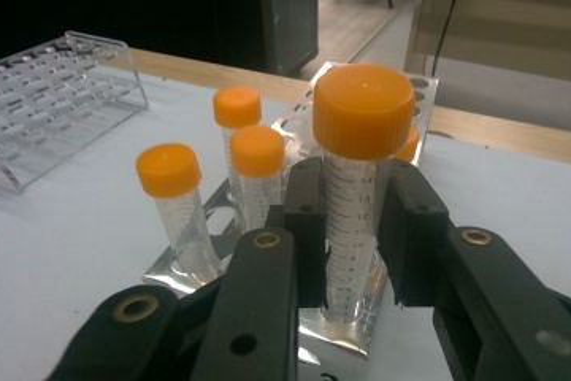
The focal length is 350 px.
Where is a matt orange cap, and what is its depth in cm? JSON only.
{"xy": [237, 100], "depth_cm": 15.2}
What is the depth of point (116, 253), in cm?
24.6
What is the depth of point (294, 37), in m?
1.74
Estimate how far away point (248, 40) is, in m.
1.44
